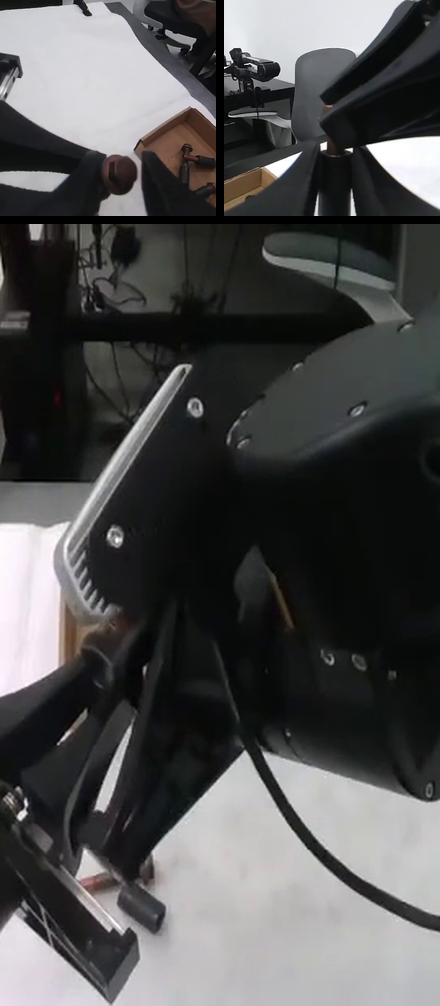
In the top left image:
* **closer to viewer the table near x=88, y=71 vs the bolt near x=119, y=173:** The bolt
